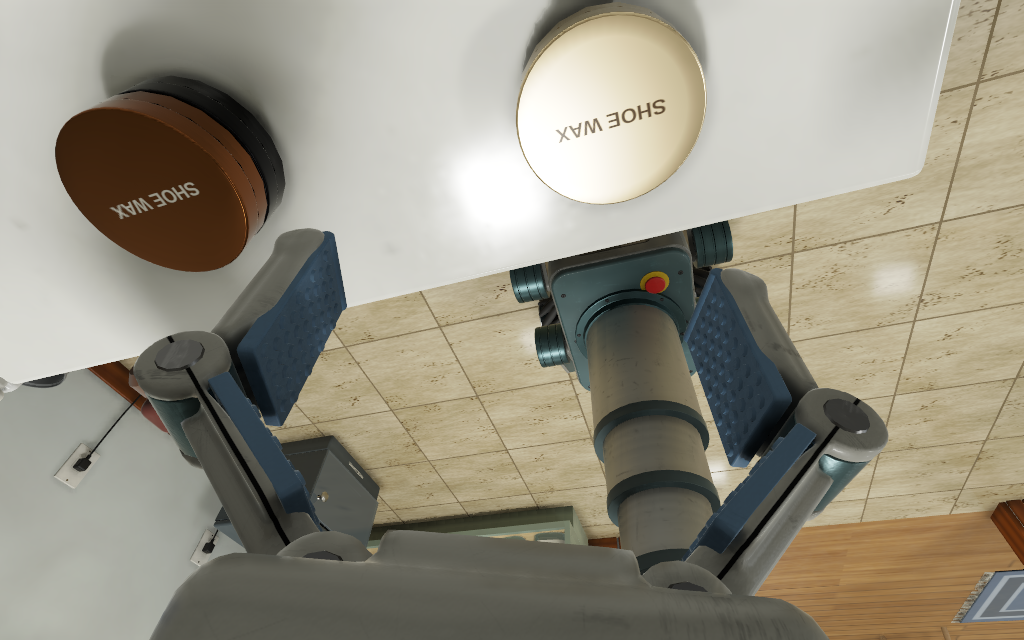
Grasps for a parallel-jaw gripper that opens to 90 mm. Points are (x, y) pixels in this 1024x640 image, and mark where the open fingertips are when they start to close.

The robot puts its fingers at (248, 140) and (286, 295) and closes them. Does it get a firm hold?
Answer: No

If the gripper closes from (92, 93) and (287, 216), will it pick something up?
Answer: Yes

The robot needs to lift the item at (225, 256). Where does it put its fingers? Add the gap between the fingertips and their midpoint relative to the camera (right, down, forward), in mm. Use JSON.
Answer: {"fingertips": [[99, 80], [269, 239]], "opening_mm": 90, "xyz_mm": [-149, -71, 234]}

